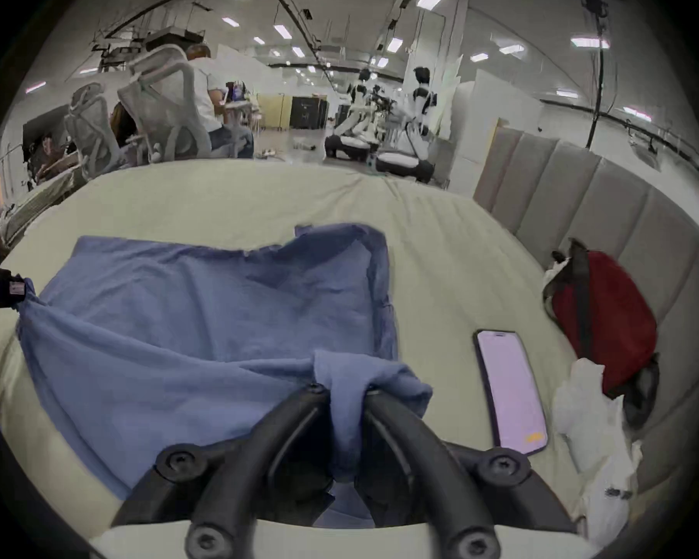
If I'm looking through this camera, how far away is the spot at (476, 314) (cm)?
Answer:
Around 26.8 centimetres.
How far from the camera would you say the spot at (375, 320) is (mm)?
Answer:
Around 219 millimetres.
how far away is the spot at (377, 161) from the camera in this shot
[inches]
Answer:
Around 93.4 inches.
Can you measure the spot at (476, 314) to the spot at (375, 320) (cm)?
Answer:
Around 15.7 centimetres.
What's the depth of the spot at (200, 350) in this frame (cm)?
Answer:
Around 15.9 centimetres.
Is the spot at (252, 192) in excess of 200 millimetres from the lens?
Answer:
Yes.
